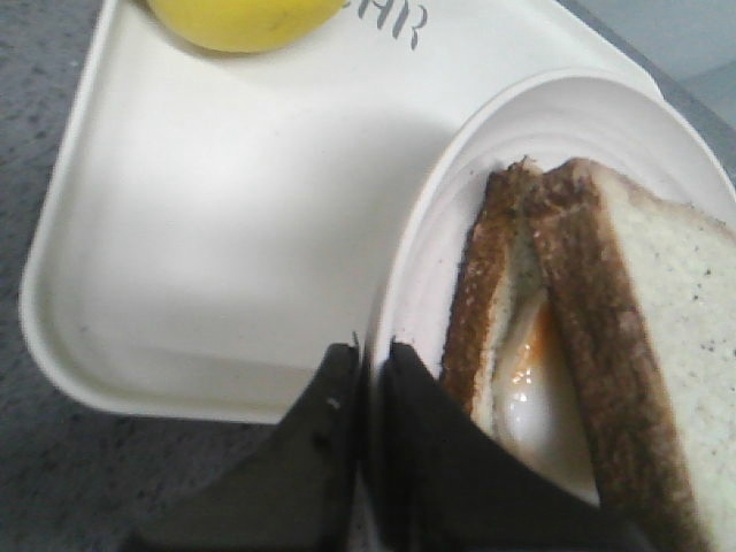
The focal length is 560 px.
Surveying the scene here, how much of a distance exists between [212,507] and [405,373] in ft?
0.154

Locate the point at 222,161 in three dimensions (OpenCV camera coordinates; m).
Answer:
(-0.054, -0.033, 0.207)

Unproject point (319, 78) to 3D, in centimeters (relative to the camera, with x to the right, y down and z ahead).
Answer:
(-2.2, -7.4, 24.5)

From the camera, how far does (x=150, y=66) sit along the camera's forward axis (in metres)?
0.199

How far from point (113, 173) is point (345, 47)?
12.5 centimetres

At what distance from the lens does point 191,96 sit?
0.206 metres

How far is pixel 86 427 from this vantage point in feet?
0.533

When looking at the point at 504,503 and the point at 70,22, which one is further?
the point at 70,22

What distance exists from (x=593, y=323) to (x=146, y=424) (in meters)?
0.133

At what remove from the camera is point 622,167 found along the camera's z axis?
0.202 m

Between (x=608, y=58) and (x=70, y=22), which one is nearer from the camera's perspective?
(x=70, y=22)

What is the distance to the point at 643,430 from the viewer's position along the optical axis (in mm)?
137

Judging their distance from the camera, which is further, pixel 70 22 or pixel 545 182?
pixel 70 22

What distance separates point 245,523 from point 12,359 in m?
0.128

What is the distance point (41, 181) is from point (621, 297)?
168mm

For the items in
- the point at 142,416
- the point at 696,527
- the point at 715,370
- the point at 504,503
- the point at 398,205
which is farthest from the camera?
the point at 398,205

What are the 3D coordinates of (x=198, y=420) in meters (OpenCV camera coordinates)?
(-0.055, 0.054, 0.181)

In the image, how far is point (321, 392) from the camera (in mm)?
97

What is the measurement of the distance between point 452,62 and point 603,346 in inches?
8.01

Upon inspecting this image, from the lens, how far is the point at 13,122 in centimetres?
17.0

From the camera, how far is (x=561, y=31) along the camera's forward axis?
375 mm

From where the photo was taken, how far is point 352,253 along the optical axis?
23.5cm

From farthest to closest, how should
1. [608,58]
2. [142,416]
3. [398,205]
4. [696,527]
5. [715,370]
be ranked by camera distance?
[608,58] → [398,205] → [142,416] → [715,370] → [696,527]
